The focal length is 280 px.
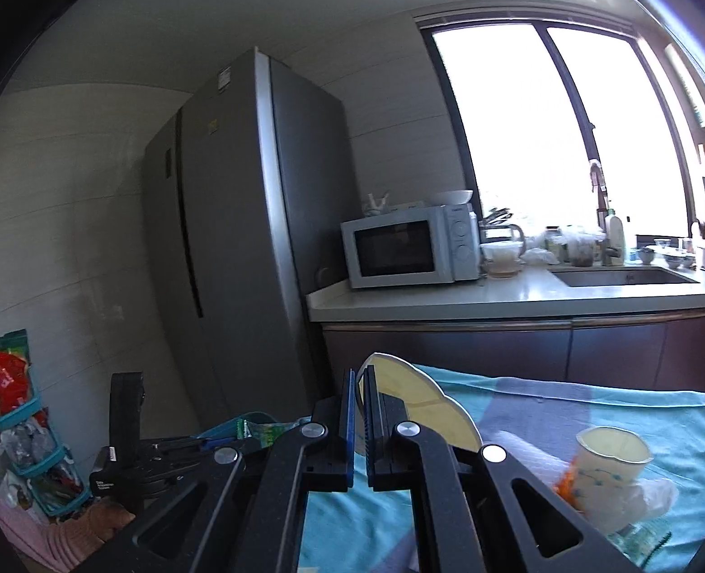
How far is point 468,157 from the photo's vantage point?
3.727 ft

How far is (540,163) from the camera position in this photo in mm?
992

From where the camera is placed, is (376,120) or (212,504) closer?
(212,504)

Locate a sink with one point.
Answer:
[625,278]

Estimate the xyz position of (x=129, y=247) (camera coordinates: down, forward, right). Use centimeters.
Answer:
(-23.3, 110.2, -116.0)

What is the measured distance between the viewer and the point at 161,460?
150 millimetres

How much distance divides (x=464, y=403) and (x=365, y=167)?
3.856 feet

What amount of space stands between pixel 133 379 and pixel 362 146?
1344mm

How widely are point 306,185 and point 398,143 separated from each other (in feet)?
1.798

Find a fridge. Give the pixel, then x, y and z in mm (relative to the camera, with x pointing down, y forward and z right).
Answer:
(246, 230), at (-181, 827, -336)

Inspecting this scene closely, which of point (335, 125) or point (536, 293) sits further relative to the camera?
point (335, 125)

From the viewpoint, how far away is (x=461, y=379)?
1.437 ft

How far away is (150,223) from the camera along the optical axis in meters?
1.162

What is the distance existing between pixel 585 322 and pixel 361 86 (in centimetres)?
140.2

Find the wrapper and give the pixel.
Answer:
(259,431)

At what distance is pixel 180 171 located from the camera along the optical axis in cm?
95.8

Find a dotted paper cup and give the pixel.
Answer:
(611, 471)

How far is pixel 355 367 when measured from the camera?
85.3 cm

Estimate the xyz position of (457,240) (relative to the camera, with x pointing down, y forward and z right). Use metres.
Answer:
(-0.149, 0.824, 0.328)

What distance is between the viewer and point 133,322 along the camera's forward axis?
1.099 metres

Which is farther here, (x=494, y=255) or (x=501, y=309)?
(x=494, y=255)
